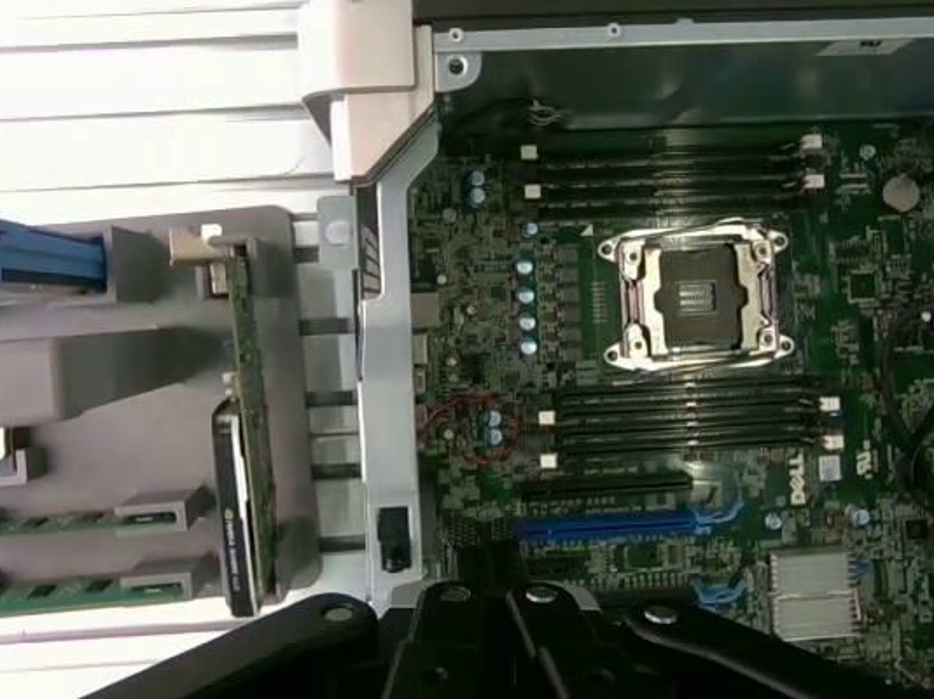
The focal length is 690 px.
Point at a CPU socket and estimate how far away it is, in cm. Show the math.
Location: (697, 283)
Endpoints: (622, 299), (776, 291)
Size in the image = sqrt((776 - 622)^2 + (299 - 291)^2) = 154 px
Real size: about 8.2 cm
Distance = focal length * real size / size in the image = 690 * 8.2 / 154 = 36.7 cm
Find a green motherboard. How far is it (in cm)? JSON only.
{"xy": [742, 481], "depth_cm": 36.3}
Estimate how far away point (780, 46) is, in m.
0.224
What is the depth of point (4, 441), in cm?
35.2
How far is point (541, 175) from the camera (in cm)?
35.5
